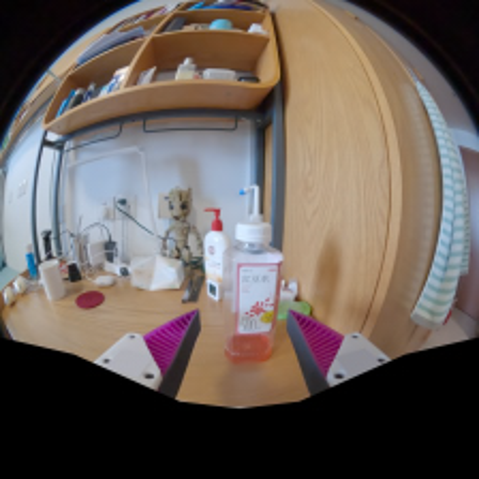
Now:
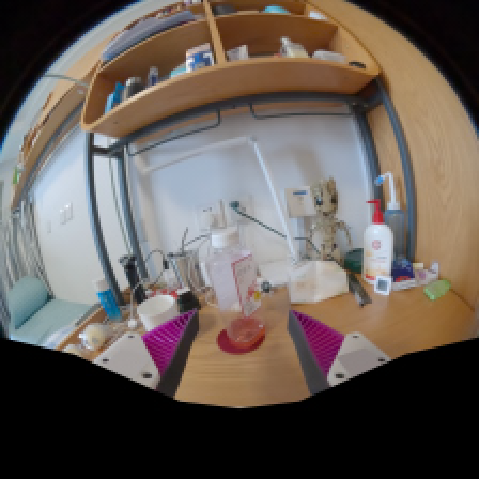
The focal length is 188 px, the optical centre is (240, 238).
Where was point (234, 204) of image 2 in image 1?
[121, 201]
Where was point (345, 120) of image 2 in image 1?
[241, 134]
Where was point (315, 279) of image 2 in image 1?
[152, 270]
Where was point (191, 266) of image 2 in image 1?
[81, 246]
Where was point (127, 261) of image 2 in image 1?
[45, 234]
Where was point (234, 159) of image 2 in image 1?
[130, 163]
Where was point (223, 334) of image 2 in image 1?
[82, 296]
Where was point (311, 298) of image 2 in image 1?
[147, 285]
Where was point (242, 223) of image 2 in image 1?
[125, 218]
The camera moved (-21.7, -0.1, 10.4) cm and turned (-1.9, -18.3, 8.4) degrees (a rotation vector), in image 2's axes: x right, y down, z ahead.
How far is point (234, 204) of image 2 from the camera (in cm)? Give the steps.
In image 1: (121, 201)
Lens distortion: too large to triangulate
Estimated depth ≈ 54.0 cm
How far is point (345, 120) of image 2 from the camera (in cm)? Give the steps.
In image 1: (241, 134)
Lens distortion: too large to triangulate
Estimated depth ≈ 45.9 cm
